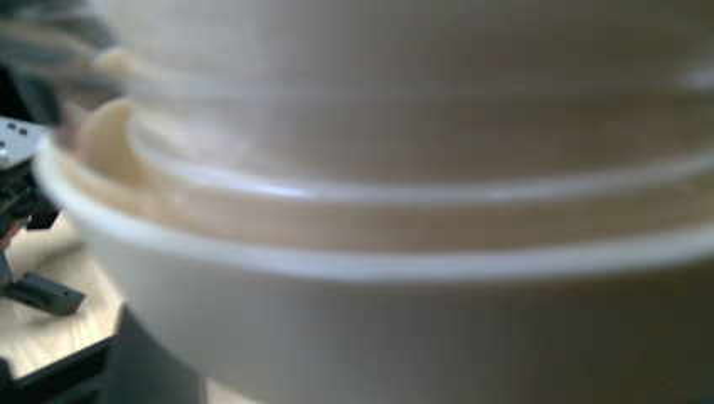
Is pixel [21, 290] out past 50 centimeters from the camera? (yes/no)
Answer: no
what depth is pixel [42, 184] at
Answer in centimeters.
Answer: 29.4 centimeters
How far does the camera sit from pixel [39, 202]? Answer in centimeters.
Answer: 29.1 centimeters
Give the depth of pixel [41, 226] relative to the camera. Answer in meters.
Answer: 0.306 meters
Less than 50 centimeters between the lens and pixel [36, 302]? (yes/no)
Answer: yes
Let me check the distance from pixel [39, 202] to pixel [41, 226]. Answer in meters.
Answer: 0.027 meters
